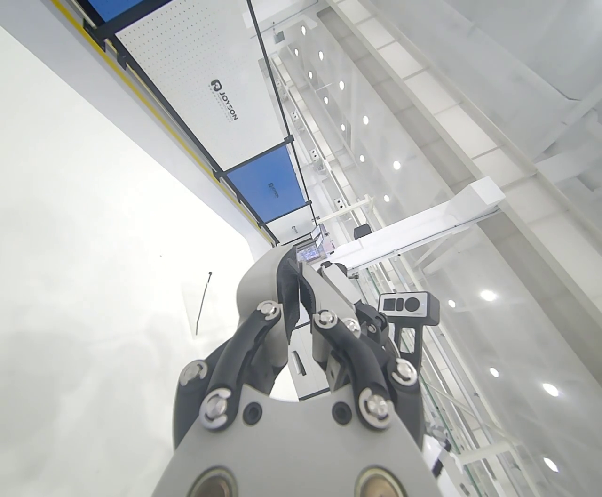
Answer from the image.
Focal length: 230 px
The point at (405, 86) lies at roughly 3.03 metres from the camera.
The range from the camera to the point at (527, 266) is 2.48 metres.
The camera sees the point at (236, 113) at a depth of 1.77 metres.
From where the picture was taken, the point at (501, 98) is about 2.28 metres away.
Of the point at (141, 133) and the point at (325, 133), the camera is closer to the point at (141, 133).
